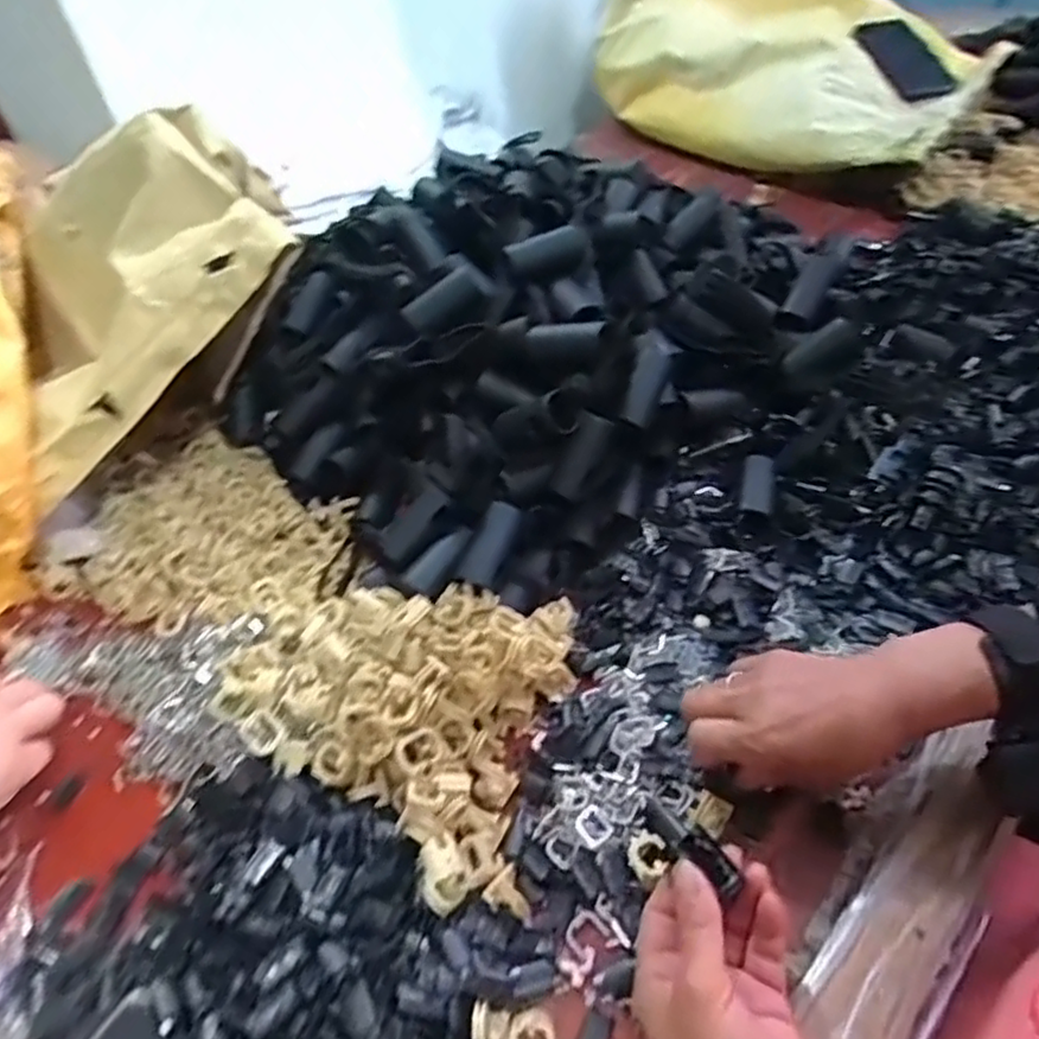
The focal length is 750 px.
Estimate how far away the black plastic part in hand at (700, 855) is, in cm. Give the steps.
Edge pixels: (642, 810), (742, 889)
True size ≈ 6.2 cm
Apparent size = √((742 − 642)² + (889 − 810)²) = 127 px
Depth = focal length × true size ÷ apparent size = 750 × 6.2 ÷ 127 = 36.6 cm
